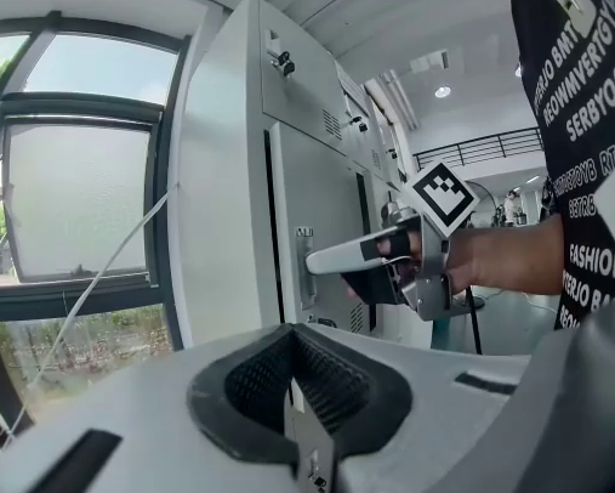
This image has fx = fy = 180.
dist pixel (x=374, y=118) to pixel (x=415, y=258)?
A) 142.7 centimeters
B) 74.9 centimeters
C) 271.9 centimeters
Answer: B
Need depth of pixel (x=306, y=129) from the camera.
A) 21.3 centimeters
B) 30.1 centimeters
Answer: B
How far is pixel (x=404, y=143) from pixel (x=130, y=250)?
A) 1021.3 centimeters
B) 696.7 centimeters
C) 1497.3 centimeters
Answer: B
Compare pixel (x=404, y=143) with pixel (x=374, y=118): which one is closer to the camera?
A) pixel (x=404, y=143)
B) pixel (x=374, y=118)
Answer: B
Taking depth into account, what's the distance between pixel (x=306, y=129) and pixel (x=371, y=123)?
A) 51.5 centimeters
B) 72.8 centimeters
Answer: A
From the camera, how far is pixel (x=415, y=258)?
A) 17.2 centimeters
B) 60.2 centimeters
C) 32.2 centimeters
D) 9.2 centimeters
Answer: A
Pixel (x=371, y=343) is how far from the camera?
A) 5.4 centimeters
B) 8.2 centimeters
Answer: B
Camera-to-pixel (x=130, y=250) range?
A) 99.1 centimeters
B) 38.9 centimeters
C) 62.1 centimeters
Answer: C
